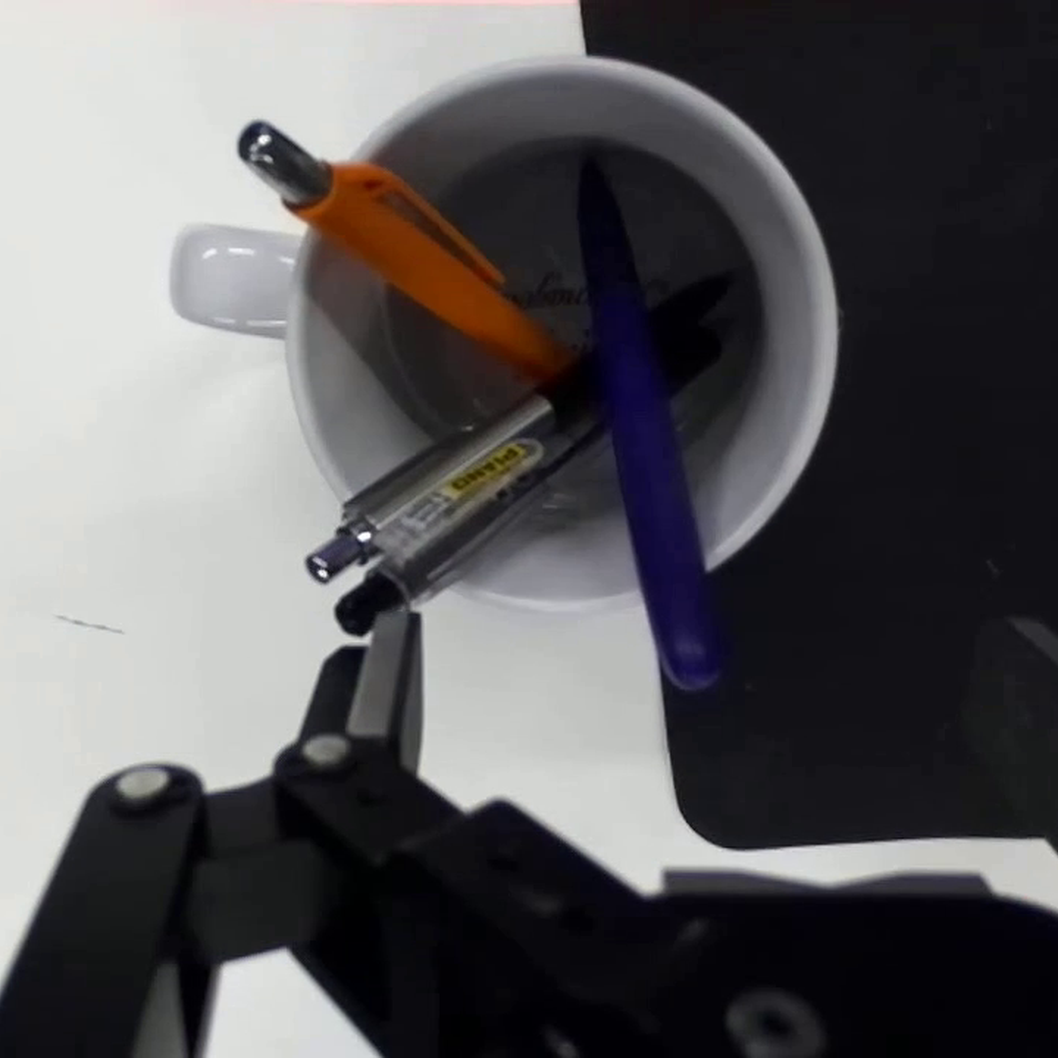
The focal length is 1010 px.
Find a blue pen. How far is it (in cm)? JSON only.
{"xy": [657, 497], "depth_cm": 16.2}
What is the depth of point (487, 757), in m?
0.289
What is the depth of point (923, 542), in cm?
25.8
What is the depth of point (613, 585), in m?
0.171
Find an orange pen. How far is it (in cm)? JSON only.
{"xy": [356, 203], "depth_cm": 14.9}
